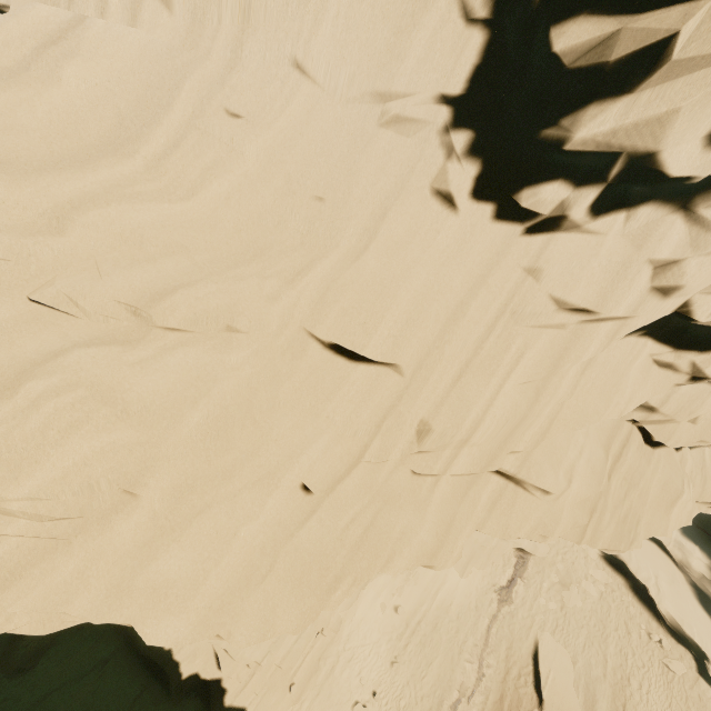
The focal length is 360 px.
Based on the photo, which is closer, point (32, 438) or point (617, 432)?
point (32, 438)

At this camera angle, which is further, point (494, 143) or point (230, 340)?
point (494, 143)

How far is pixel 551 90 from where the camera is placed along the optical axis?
20.5ft

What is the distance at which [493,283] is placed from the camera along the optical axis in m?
7.43

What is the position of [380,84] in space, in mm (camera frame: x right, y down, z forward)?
(470, -5086, 6684)

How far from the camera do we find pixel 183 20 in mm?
6137

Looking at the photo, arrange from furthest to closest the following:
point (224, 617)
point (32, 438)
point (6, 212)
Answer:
point (224, 617), point (6, 212), point (32, 438)

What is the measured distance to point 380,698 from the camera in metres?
18.5

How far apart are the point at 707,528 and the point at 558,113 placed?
32.5 m

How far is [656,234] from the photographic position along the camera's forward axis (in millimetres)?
6824

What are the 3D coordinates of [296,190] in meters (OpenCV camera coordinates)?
(-1.16, -3.21, 6.92)

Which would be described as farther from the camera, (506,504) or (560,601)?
(560,601)

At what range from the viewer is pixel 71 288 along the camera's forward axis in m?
5.14

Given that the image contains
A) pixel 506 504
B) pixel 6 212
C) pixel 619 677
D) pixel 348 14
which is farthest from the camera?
pixel 619 677

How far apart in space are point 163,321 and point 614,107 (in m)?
7.86

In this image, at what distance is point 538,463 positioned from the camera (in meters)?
8.55

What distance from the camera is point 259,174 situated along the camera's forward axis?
6.75 meters

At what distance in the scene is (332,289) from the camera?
7.25 m

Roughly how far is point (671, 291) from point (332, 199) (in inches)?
278

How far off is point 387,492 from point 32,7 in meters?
10.1

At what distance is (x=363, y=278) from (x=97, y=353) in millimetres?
4742

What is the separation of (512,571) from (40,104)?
1151 inches

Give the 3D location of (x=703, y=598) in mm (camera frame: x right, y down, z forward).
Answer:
(21997, 15331, 22453)
